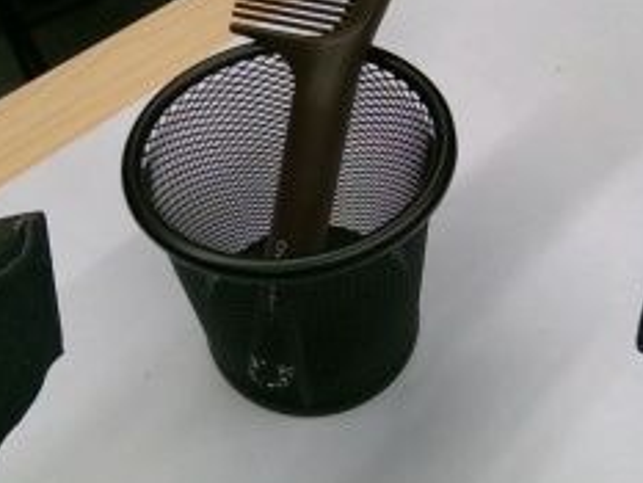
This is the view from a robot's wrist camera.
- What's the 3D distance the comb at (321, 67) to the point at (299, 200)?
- about 3.8 cm
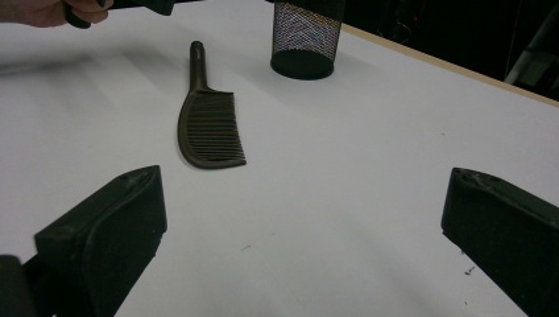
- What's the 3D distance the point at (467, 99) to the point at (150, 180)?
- about 37.2 cm
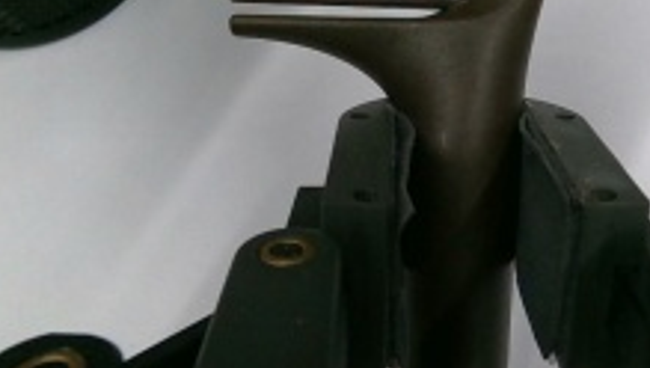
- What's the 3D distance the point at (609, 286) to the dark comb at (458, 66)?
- about 3.9 cm
